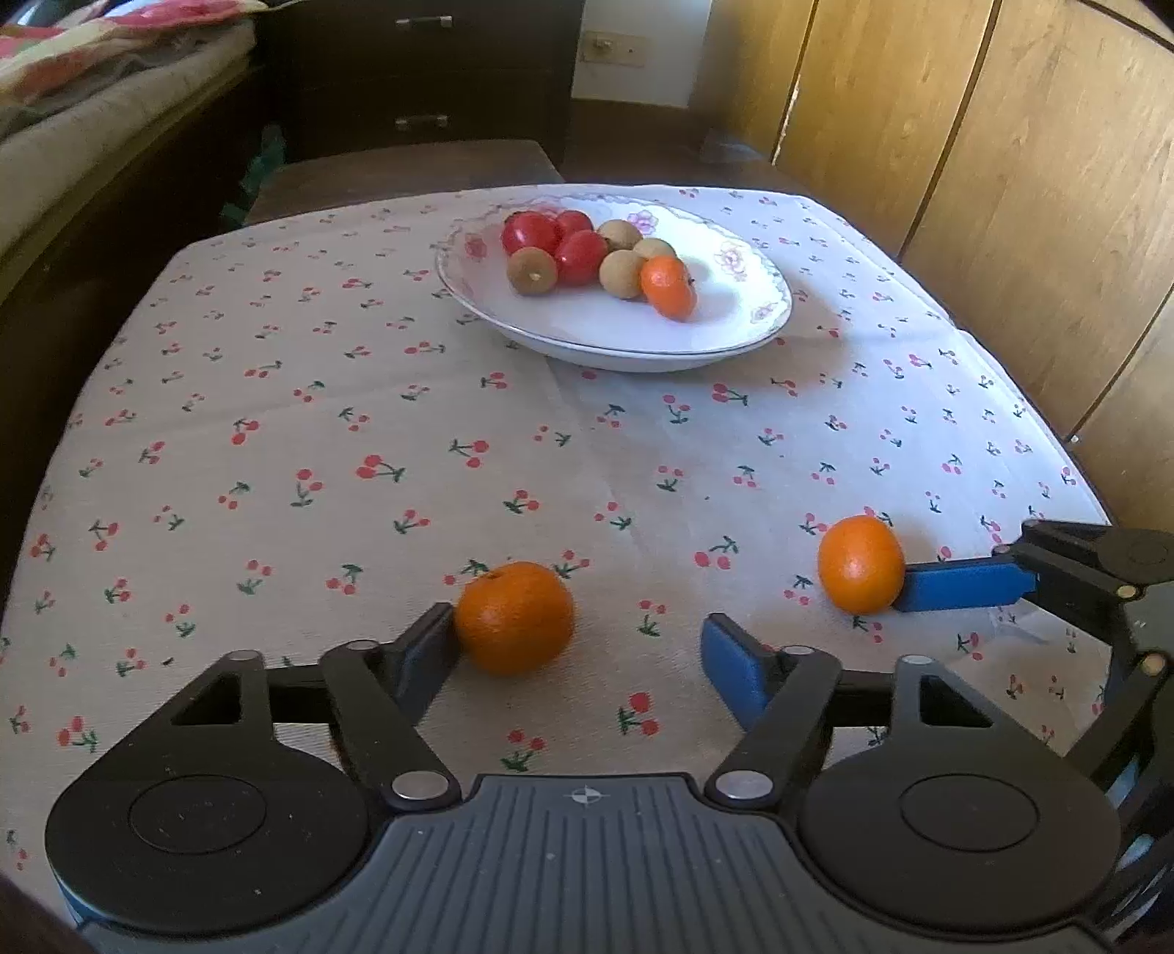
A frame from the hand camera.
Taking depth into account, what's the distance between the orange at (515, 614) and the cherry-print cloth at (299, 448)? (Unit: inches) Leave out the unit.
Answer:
4.8
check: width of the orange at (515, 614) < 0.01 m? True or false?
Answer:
false
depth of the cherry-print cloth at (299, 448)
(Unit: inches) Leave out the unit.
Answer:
7.8
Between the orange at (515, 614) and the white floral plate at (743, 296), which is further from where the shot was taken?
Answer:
white floral plate
